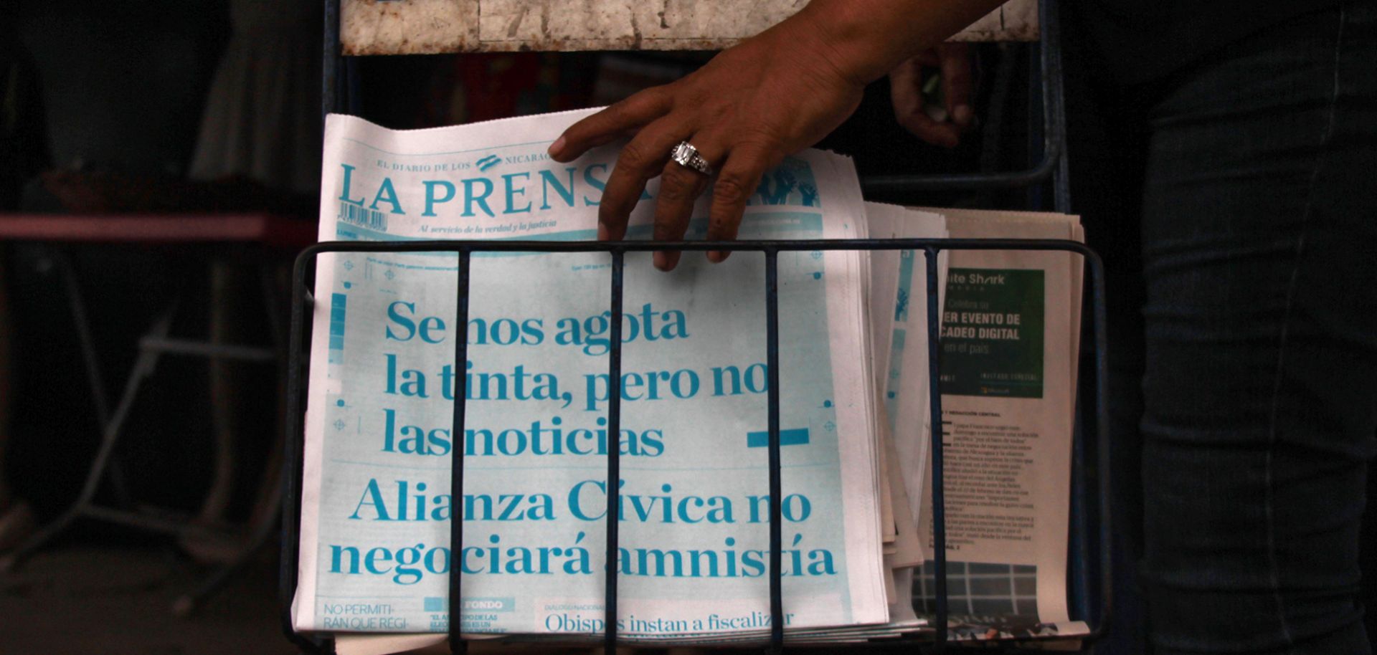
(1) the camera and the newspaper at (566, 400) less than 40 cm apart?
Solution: no
